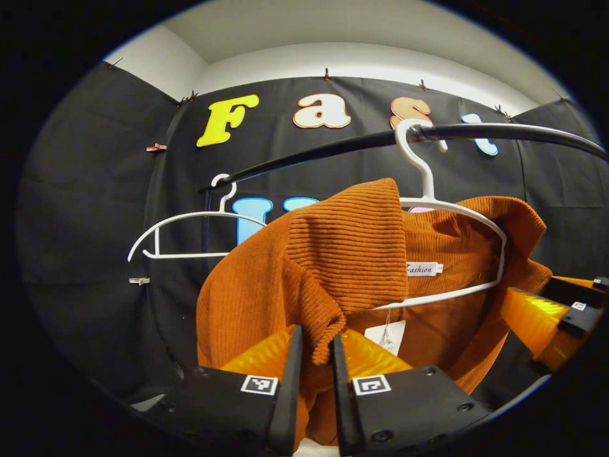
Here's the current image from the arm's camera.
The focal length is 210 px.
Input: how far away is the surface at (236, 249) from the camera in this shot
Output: Somewhere near 15.0 cm.
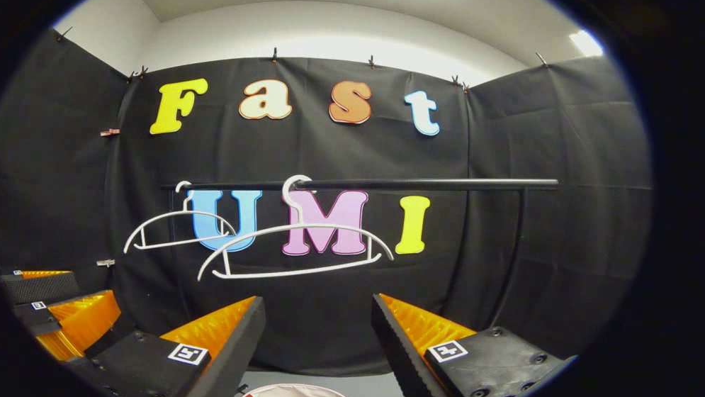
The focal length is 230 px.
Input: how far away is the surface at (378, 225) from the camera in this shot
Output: Somewhere near 98.0 cm.
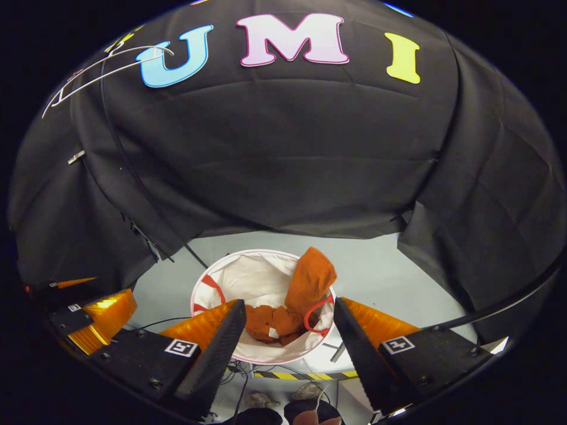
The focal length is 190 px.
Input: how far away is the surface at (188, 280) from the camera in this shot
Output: Somewhere near 103.6 cm.
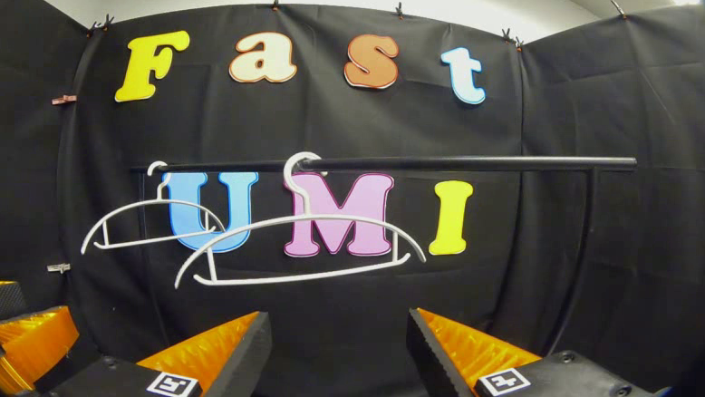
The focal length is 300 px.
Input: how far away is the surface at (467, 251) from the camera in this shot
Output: Somewhere near 104.4 cm.
